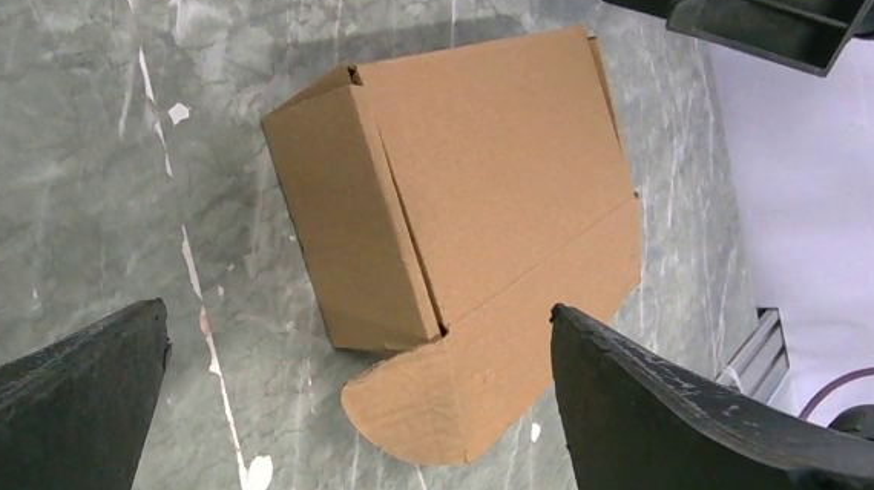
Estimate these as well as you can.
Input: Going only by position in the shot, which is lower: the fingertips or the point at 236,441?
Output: the point at 236,441
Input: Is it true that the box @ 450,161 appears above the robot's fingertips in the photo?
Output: yes
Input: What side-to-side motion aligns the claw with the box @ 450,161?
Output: right: 0.029 metres
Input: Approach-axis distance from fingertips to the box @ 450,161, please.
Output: 0.089 metres
